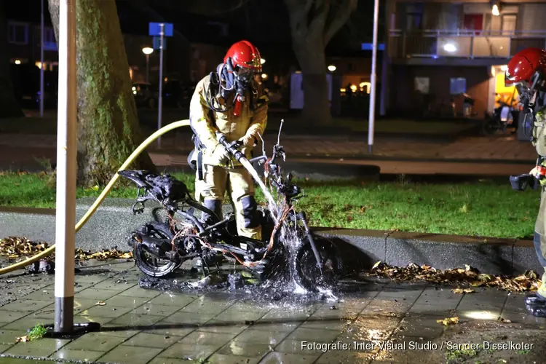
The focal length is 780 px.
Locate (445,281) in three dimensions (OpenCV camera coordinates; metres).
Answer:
(1.62, 0.93, 7.36)

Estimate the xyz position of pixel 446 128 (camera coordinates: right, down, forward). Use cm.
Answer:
(699, -215, 3152)

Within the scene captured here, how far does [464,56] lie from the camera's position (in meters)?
37.9

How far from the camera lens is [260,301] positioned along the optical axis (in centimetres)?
665

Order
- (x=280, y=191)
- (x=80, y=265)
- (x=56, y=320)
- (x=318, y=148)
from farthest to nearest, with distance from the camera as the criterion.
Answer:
1. (x=318, y=148)
2. (x=80, y=265)
3. (x=280, y=191)
4. (x=56, y=320)

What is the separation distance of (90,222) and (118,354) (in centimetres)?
349

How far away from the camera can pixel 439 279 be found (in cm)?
741

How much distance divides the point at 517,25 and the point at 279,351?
1435 inches

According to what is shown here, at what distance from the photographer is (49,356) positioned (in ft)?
17.1

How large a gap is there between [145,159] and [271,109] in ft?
112

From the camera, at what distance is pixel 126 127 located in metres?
11.1

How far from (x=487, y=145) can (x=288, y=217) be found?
64.7ft

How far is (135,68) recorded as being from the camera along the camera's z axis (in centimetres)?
5309

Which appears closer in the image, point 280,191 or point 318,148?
point 280,191

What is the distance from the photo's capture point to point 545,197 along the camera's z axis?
641 centimetres

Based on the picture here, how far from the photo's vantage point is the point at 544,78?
6.44 m

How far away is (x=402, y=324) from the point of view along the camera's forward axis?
238 inches

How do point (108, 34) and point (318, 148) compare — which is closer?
point (108, 34)

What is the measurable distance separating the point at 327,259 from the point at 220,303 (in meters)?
1.06

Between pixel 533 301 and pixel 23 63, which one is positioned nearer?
pixel 533 301

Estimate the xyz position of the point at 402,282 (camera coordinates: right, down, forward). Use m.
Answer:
(1.23, 0.95, 7.40)

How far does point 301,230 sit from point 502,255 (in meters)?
2.01

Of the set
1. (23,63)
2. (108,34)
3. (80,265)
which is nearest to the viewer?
(80,265)
